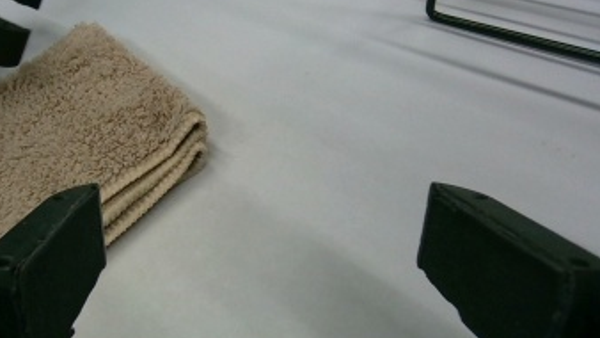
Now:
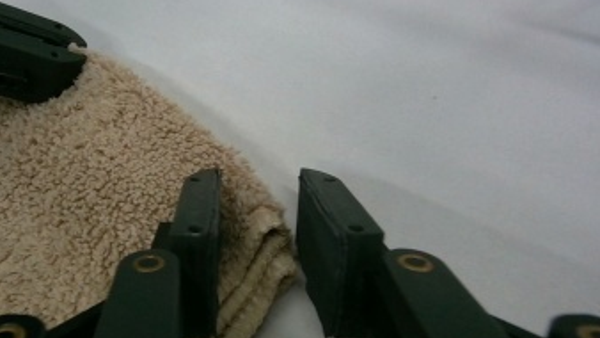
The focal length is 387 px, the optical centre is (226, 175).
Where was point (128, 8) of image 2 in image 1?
[131, 24]
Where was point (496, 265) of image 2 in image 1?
[322, 158]
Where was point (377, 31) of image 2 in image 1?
[283, 37]
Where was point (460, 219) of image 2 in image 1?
[308, 136]
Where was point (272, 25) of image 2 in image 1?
[220, 33]
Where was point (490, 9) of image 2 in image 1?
[351, 28]
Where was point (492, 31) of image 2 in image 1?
[349, 39]
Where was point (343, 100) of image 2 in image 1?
[255, 74]
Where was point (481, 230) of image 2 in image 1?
[318, 141]
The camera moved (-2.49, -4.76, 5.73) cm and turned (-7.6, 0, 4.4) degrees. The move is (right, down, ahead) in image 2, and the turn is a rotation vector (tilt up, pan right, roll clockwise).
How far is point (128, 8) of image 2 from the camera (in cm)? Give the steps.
In image 1: (131, 24)
Lens distortion: small
Corrected for the turn = (131, 24) rotated by (7.6, 0, -4.4) degrees = (111, -30)
Shift in y = -30 - 8 = -38 px
Pixels from centre = -30 - 175 = -205 px
Depth = (focal length * move down - pixels from centre * move ahead) / shift = (387 * (-4.76) - (-205) * 5.73) / (-38) = (-1842.12 - (-1174.65)) / (-38) = -667.47 / (-38) = 17.6 cm
